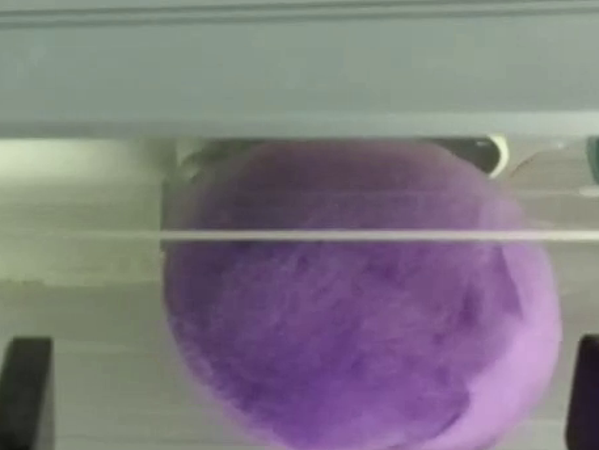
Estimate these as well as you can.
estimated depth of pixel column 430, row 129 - 5.7 in
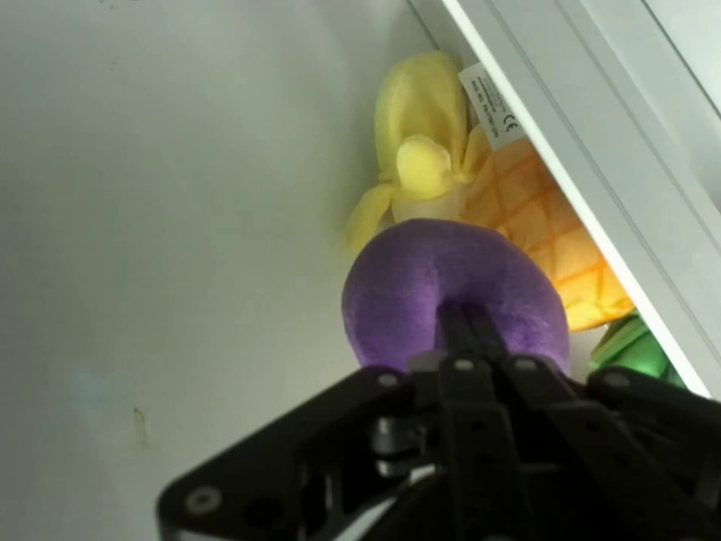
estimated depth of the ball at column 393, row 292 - 6.8 in
